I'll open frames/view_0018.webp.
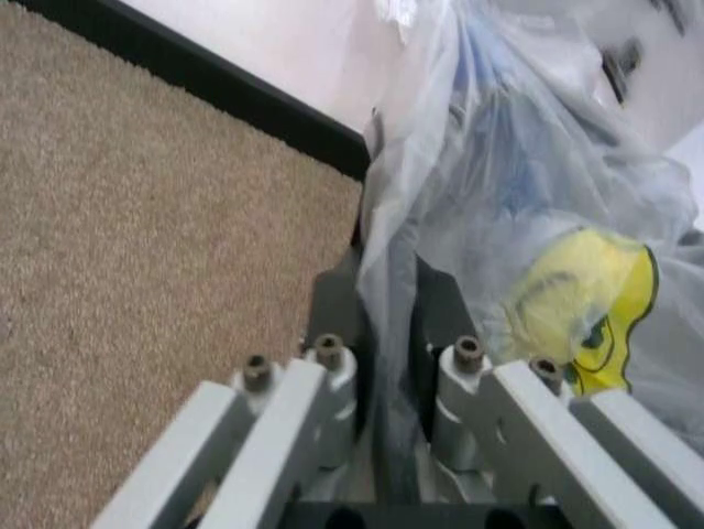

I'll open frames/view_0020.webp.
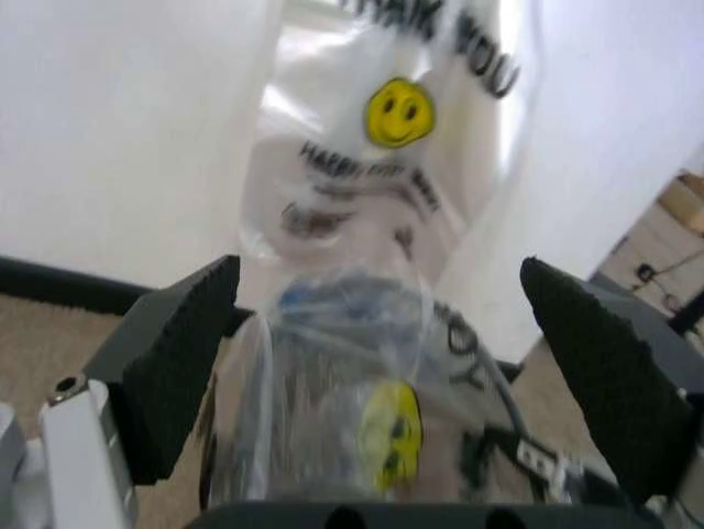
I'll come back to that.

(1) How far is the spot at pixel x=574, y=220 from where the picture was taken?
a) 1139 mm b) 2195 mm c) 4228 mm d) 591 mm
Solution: d
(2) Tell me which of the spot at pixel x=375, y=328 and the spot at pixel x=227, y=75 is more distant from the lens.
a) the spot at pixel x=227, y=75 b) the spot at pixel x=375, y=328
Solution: a
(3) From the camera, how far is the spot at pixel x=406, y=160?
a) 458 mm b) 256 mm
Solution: a
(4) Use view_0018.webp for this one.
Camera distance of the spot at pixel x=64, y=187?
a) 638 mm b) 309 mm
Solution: b
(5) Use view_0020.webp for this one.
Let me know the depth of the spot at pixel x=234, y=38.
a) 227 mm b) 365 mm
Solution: b
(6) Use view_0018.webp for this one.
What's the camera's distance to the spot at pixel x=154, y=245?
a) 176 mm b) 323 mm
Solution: b
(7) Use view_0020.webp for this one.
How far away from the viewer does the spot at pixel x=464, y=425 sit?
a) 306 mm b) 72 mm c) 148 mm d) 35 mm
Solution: a
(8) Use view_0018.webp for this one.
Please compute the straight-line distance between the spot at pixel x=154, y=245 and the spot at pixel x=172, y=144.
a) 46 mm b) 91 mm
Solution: b
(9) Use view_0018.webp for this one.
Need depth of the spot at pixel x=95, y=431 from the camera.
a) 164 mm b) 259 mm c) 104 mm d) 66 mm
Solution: b
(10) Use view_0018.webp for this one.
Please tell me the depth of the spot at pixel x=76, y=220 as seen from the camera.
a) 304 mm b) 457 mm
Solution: a
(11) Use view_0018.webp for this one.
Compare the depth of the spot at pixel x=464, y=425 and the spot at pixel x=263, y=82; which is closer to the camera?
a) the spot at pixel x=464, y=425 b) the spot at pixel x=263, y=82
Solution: a
